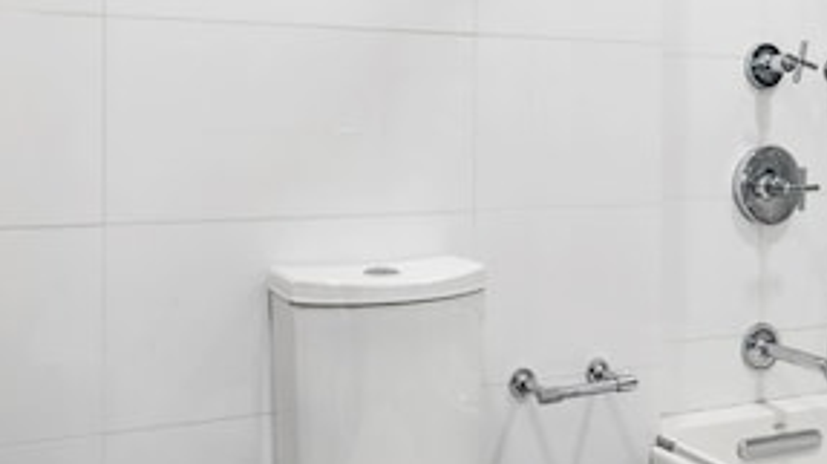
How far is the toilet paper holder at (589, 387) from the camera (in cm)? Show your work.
Opposite edges: (509, 392), (637, 378)
Actual span ~ 22.4 cm
Apparent span = sqrt((637 - 509)**2 + (392 - 378)**2) = 129 px
Focal length ~ 860 px
Distance from the camera = focal length * actual span / apparent span = 860 * 22.4 / 129 = 149.3 cm
